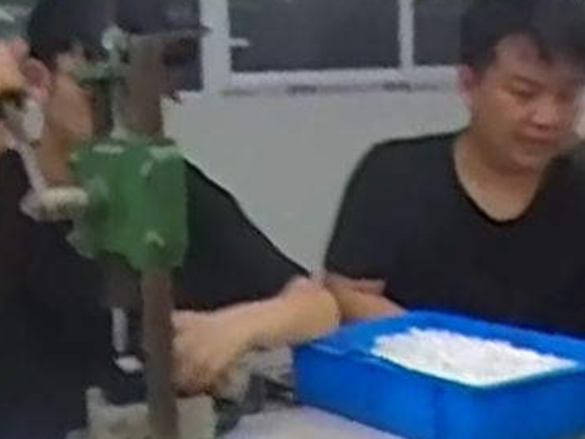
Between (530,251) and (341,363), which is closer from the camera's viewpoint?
(341,363)

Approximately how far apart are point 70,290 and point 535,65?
2.260ft

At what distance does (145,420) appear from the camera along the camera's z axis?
1257mm

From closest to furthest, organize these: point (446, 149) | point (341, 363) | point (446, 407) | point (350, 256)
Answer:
point (446, 407), point (341, 363), point (446, 149), point (350, 256)

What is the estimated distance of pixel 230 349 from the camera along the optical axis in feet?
5.105

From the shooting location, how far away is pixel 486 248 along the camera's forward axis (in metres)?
1.843

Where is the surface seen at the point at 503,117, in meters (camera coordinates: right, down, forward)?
(0.293, -0.142, 1.718)

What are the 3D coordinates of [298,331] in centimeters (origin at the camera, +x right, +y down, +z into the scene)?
(0.8, 14.3, 157.3)

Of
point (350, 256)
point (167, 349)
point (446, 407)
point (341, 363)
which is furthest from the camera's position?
point (350, 256)

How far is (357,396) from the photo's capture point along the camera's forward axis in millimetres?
1515

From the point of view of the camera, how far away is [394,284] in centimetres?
204.0

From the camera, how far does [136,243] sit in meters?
1.248

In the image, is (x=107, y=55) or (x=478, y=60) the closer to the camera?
(x=107, y=55)

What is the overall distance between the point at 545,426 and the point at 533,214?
474 mm

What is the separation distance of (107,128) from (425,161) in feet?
2.197

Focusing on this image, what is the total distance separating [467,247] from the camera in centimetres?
189.5

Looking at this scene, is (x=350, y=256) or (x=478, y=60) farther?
(x=350, y=256)

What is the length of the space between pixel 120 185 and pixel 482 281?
0.850 meters

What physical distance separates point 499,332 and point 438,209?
1.078ft

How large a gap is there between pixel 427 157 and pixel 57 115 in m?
0.575

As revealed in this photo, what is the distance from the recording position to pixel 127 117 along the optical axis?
126.9 cm

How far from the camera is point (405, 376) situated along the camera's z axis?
4.764 feet

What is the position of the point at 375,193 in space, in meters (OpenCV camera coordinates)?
(0.129, -0.040, 1.920)
